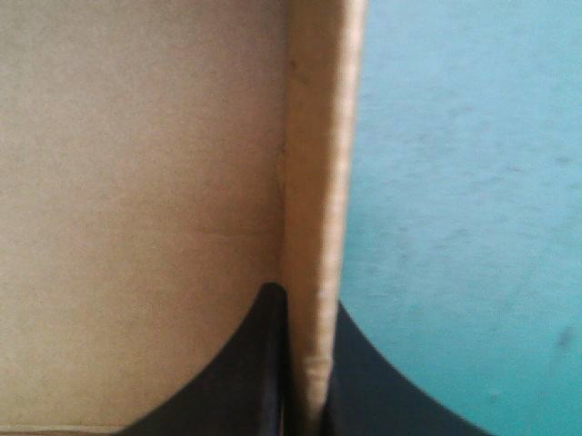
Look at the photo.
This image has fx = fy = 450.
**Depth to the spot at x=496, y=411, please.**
Its depth is about 19.0 centimetres.

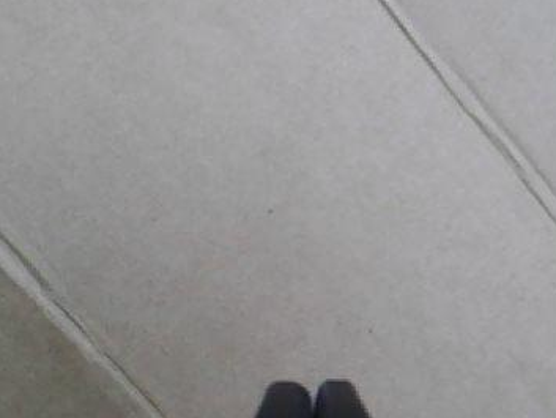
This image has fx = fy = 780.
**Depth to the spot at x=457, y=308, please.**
Its depth is about 18.2 centimetres.

